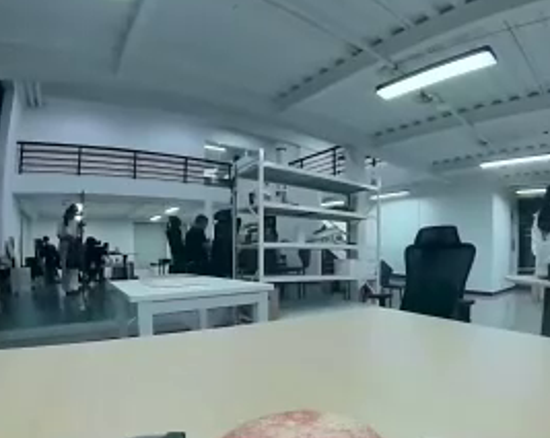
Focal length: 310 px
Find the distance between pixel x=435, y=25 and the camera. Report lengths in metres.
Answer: 2.286
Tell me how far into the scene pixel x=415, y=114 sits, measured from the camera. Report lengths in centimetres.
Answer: 412.8
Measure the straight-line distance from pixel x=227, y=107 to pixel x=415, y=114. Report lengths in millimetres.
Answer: 2493
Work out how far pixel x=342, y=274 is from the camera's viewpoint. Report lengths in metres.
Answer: 3.881
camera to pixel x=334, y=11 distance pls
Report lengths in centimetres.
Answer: 243.2
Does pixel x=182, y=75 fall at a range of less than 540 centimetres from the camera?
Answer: yep
